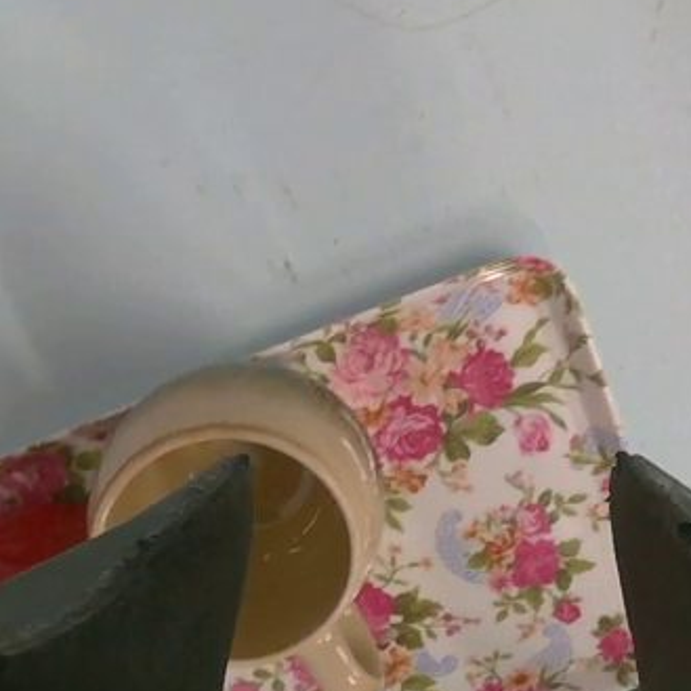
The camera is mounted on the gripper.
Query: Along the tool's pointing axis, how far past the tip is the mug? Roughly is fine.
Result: 0.08 meters
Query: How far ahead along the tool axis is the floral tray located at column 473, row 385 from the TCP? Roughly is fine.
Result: 0.14 meters
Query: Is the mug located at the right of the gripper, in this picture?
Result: no
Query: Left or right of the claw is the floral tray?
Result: right
